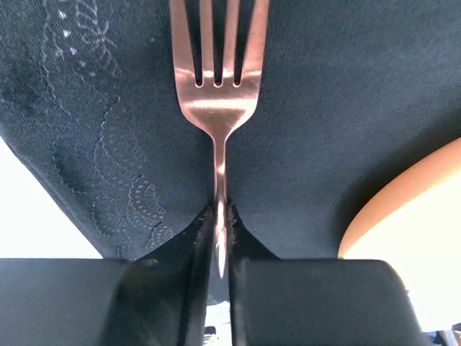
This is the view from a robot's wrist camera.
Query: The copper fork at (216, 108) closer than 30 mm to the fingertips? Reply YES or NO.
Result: NO
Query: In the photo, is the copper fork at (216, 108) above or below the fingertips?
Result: above
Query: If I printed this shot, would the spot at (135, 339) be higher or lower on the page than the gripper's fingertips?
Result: lower
